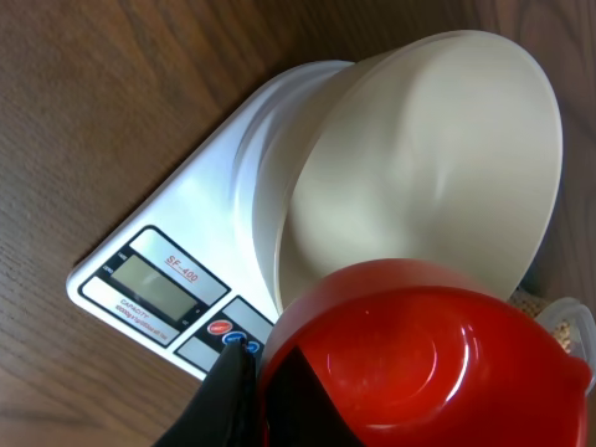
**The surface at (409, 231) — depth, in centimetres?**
about 27 centimetres

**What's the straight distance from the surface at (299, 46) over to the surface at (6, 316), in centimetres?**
about 22 centimetres

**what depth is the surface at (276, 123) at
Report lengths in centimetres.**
about 20 centimetres

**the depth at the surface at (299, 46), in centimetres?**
about 23 centimetres

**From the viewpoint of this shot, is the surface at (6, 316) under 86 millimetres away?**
no

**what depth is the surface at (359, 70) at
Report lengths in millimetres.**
about 156 millimetres

